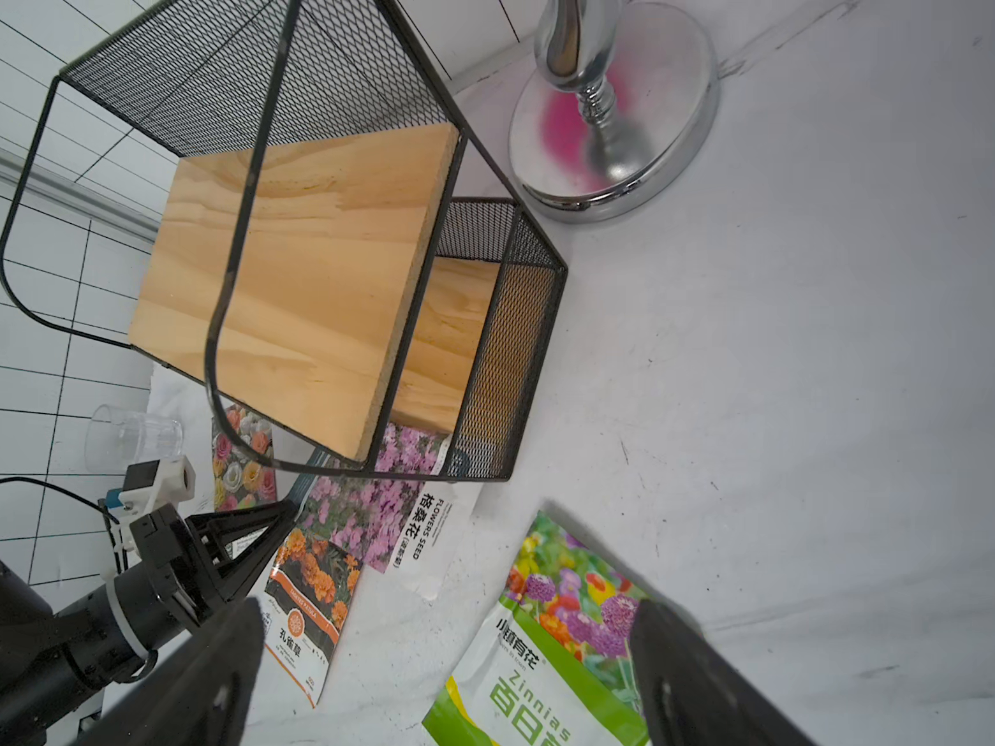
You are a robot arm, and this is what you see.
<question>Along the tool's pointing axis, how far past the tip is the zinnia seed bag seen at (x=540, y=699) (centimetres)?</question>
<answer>10.3 centimeters.</answer>
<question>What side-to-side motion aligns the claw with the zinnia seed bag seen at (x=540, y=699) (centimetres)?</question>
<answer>Right 5.9 centimeters.</answer>
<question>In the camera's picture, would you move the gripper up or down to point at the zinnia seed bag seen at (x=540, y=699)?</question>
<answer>Down.</answer>
